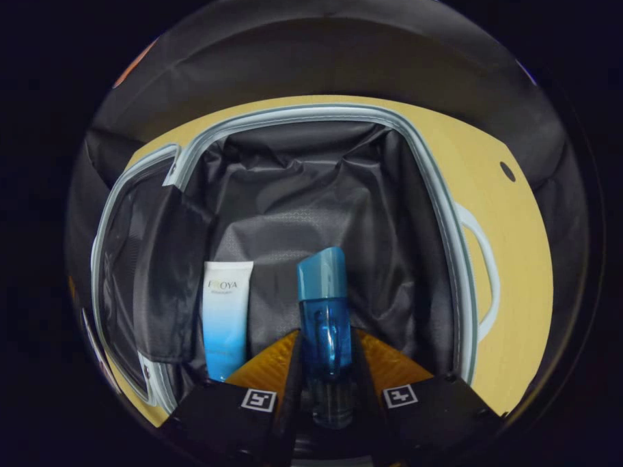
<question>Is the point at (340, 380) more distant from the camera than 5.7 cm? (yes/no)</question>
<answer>yes</answer>
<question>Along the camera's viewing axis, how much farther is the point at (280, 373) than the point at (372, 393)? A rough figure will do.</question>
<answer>roughly 2 cm</answer>
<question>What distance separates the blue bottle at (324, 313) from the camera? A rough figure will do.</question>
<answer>roughly 12 cm</answer>
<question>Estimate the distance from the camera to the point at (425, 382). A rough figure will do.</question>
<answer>roughly 6 cm</answer>
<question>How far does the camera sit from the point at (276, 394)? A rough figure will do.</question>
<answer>roughly 6 cm</answer>
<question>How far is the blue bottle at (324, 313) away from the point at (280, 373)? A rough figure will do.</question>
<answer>roughly 5 cm</answer>
